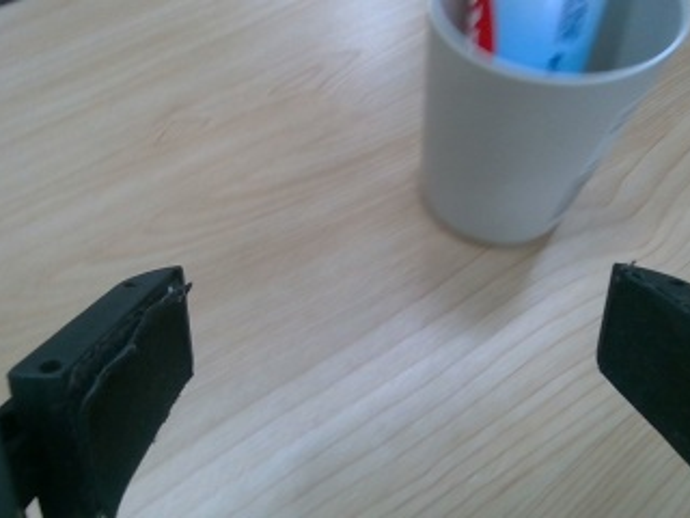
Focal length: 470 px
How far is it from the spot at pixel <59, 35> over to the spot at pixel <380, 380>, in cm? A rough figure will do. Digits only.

31

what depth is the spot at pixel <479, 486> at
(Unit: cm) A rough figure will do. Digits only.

17

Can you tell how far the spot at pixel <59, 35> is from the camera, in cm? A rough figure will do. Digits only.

31

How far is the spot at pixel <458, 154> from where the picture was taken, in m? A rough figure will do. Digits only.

0.17

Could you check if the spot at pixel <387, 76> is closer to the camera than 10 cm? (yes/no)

No.

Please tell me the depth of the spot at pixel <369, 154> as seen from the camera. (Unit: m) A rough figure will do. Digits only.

0.24

